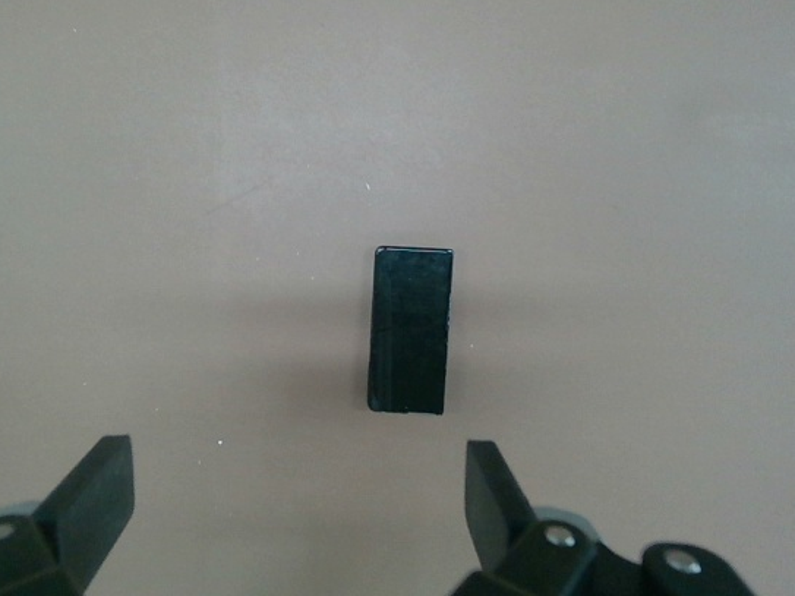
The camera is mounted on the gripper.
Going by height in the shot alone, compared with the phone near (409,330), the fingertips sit lower.
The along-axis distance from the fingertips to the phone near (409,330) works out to 35.9cm.
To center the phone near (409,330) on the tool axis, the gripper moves 7.7cm right and 6.0cm down.
